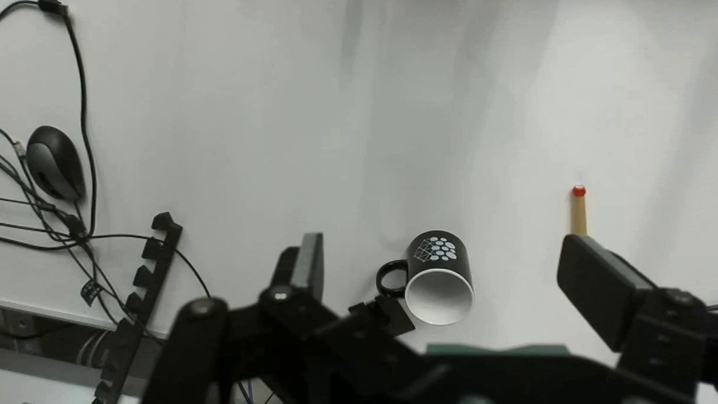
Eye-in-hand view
What distance separates the point at 685,218 from the camera in cm? Just the number. 54.8
What distance separates the mouse seen at 55,163 from the camera in cm? Just the number. 62.4
What distance separates the marker seen at 580,213 from the camera in cm? Just the number. 55.9
